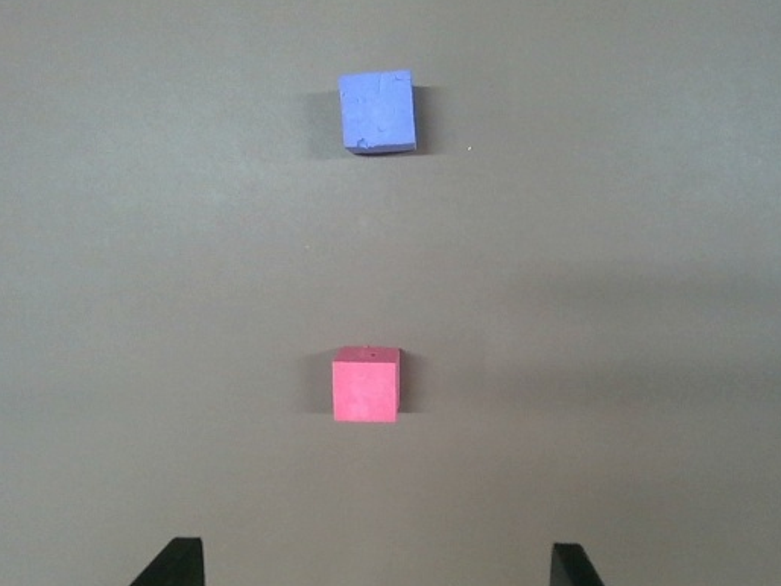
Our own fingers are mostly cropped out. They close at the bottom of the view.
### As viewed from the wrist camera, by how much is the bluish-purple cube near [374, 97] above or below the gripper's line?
Approximately 25 centimetres up.

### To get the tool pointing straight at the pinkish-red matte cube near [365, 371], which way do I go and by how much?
Jog 4 centimetres to the left and 1 centimetre up.

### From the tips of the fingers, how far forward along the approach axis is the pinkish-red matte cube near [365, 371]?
39 centimetres or so.

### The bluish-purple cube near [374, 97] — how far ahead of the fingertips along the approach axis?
That'd be 35 centimetres.

